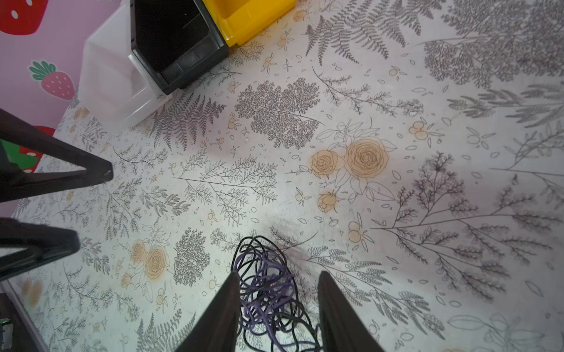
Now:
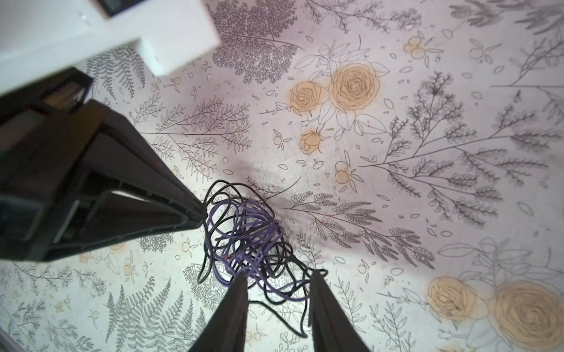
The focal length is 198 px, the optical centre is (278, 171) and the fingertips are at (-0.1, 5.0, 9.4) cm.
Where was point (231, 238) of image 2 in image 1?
[251, 288]
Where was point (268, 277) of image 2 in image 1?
[278, 331]
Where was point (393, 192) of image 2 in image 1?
[401, 256]
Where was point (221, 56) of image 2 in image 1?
[257, 124]
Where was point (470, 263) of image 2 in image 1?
[482, 338]
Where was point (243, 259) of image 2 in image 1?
[261, 303]
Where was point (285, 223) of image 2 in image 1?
[302, 274]
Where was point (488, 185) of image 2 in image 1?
[493, 259]
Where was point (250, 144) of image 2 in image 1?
[275, 198]
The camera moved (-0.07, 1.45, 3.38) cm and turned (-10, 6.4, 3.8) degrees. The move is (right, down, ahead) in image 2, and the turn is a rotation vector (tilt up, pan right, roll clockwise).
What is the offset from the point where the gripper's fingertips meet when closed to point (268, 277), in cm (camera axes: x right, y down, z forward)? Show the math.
Match in image 1: (278, 331)
Lens distortion: small
With the camera's turn undone = (278, 331) rotated by (10, -6.4, -3.8) degrees = (265, 281)
Disparity in y = 281 - 277 = 4 px, too small to triangulate
Estimated depth ~ 16.5 cm
Right of the camera ~ -0.8 cm
Down from the camera ~ 8.3 cm
Offset = (right, down, depth) - fingertips = (-0.8, 8.3, 16.5) - (-0.1, 5.0, 9.4) = (-0.7, 3.3, 7.1) cm
Would the fingertips close on that exact spot? no
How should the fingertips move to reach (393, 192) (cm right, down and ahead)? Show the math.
Match in image 1: (401, 256)
Lens distortion: small
With the camera's turn undone = (401, 256) rotated by (10, -6.4, -3.8) degrees = (371, 207)
Disparity in x = 371 - 393 = -22 px
Pixels from centre = 371 - 278 = 93 px
Depth = (focal length * move right - pixels from centre * move ahead) / disparity = (198 * (-0.07) - 93 * 3.38) / (-22) = (-13.86 - 314.34) / (-22) = -328.2 / (-22) = 14.9 cm
Right of the camera = (x - centre x) * depth / focal length = (393 - 278) * 14.9 / 198 = 8.7 cm
Down from the camera = (y - centre y) * depth / focal length = (192 - 171) * 14.9 / 198 = 1.6 cm
Offset = (right, down, depth) - fingertips = (8.7, 1.6, 14.9) - (-0.1, 5.0, 9.4) = (8.8, -3.4, 5.5) cm
Would the fingertips close on that exact spot? no
